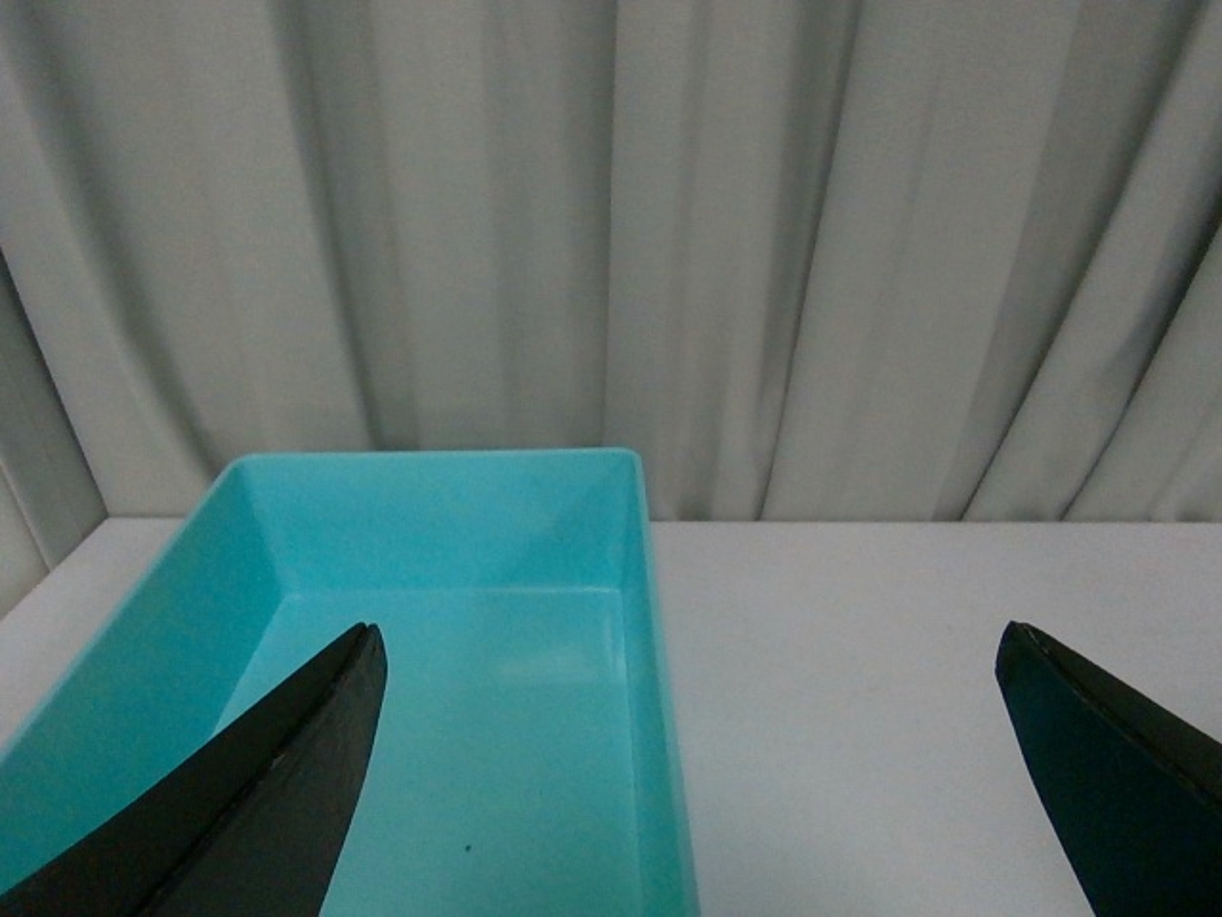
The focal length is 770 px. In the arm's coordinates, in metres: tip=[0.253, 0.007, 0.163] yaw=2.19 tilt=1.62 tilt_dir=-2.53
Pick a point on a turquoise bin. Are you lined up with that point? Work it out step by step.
Turquoise bin: at (652, 635)
Spot straight below the gripper: below the picture
Error right in the picture ≈ 0.013 m
Error up in the picture ≈ 0.171 m
Picture right, in the arm's axes = (cos(yaw), sin(yaw)) = (cos(2.19), sin(2.19)) = (-0.580, 0.814)
Picture up, in the arm's axes = (-sin(yaw), cos(yaw)) = (-0.814, -0.580)
Move = error right × picture right + error up × picture up = 0.013 × (-0.580, 0.814) + 0.171 × (-0.814, -0.580) = (-0.147, -0.089) m
New position = tip + move = (0.253, 0.007) + (-0.147, -0.089) = (0.106, -0.082) m
Length of the move = √((-0.147)² + (-0.089)²) = 0.172 m
Lined up (within 0.02 m)? 0.172 ≥ 0.02, so no
